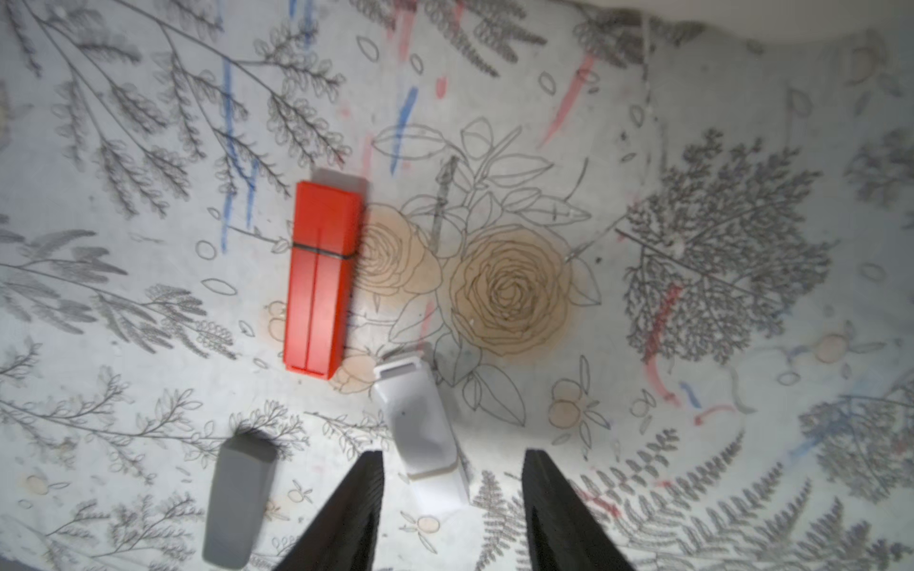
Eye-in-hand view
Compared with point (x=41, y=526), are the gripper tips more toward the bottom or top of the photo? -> top
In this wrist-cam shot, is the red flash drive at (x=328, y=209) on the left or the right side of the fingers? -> left
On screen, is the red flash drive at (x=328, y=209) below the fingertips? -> no
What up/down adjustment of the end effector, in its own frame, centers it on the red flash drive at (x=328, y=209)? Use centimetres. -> up by 6.6 centimetres
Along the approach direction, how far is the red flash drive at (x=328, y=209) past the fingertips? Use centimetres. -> 2.3 centimetres
